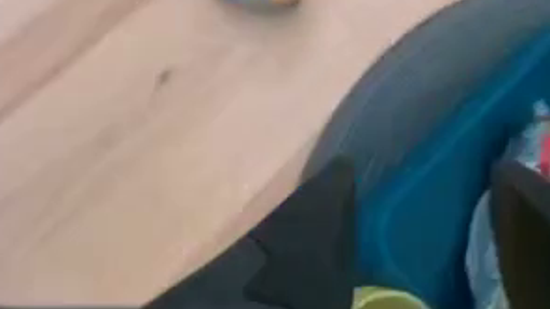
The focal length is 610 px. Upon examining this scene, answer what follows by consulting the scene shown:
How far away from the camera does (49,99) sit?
0.26m

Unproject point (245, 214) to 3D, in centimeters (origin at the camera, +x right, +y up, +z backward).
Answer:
(-1.2, -2.6, -27.0)

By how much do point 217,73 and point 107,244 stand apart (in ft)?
0.28

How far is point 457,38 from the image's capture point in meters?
0.30

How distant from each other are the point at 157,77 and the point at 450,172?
0.14 m

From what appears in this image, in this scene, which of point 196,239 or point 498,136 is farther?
point 498,136

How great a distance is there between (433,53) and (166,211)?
14.8 cm

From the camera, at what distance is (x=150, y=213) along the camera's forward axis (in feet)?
0.86

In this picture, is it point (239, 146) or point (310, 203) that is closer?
point (310, 203)

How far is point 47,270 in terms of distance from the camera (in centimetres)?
25.5

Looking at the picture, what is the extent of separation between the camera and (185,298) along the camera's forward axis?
0.210 ft

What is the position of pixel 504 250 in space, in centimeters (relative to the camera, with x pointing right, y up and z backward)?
(3.7, -1.5, -9.4)

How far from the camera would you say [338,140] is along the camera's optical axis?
0.28 metres

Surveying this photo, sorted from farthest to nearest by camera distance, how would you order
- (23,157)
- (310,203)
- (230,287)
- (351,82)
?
(351,82) > (23,157) > (310,203) > (230,287)

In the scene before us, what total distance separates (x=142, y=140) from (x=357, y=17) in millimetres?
116

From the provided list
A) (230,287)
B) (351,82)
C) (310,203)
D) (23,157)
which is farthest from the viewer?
(351,82)

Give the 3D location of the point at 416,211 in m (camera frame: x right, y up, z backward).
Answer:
(0.068, -0.027, -0.286)

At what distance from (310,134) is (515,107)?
11.3 cm

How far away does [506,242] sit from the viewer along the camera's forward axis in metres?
0.09

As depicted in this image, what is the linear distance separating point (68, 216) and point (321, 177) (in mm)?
184

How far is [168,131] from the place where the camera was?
26.8 centimetres

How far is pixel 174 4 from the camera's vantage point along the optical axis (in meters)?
0.27

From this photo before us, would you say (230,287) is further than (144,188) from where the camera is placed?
No
